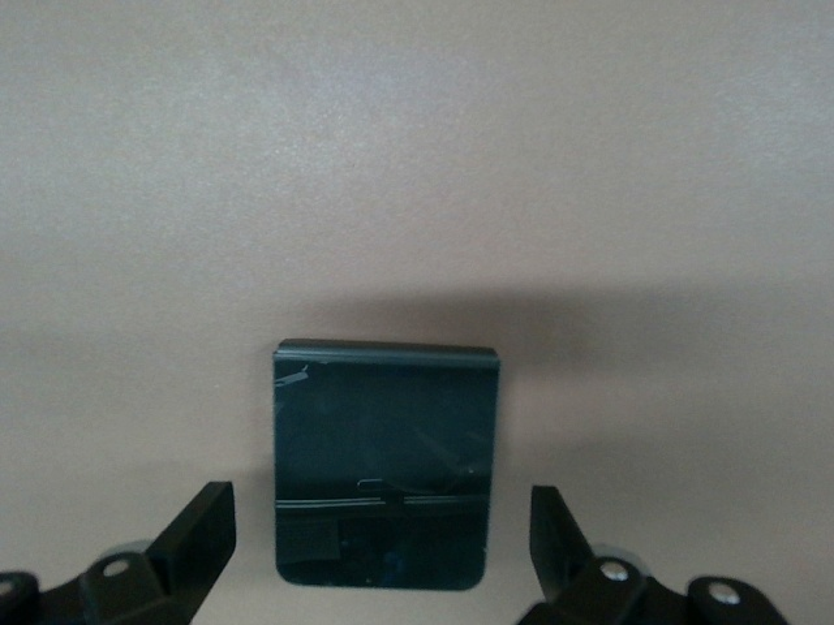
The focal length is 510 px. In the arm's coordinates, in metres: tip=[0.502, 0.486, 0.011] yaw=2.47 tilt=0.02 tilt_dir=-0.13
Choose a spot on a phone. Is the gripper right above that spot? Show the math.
Phone: pixel (387, 464)
Spot straight below the gripper: (387, 495)
Offset right in the picture ~ 0.000 m
Offset up in the picture ~ 0.011 m
Picture right, in the arm's axes = (cos(yaw), sin(yaw)) = (cos(2.47), sin(2.47)) = (-0.783, 0.622)
Picture up, in the arm's axes = (-sin(yaw), cos(yaw)) = (-0.622, -0.783)
Move = offset right * picture right + offset up * picture up = 0.000 * (-0.783, 0.622) + 0.011 * (-0.622, -0.783) = (-0.007, -0.009) m
Target = tip + move = (0.502, 0.486) + (-0.007, -0.009) = (0.495, 0.477) m
Length of the move = sqrt((-0.007)**2 + (-0.009)**2) = 0.011 m
Lined up (within 0.02 m)? 0.011 < 0.02, so yes
